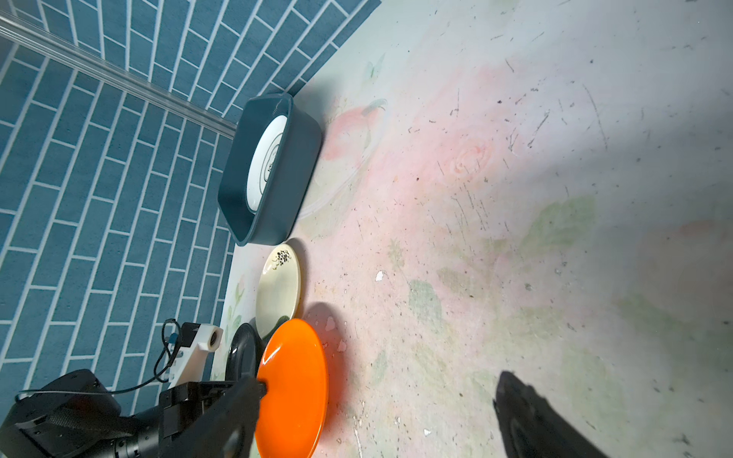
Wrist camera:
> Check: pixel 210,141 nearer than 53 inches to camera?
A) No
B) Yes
B
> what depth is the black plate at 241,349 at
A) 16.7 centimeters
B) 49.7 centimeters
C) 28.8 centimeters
B
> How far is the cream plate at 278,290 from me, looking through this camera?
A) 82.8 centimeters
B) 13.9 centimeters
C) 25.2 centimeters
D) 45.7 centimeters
D
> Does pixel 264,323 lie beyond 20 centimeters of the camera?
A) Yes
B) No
A
